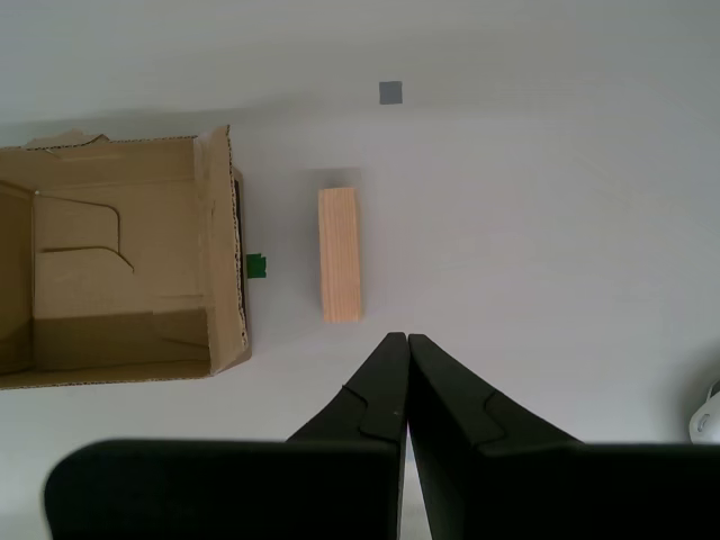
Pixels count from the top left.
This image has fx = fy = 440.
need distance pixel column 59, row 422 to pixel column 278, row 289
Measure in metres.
0.272 metres
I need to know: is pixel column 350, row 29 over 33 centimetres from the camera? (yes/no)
yes
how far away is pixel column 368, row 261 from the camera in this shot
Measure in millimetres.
458 millimetres
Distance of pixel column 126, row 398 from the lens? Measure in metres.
0.458 metres
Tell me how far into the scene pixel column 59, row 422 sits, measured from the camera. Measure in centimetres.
45.7 centimetres
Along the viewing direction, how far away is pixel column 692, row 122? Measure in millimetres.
456 millimetres
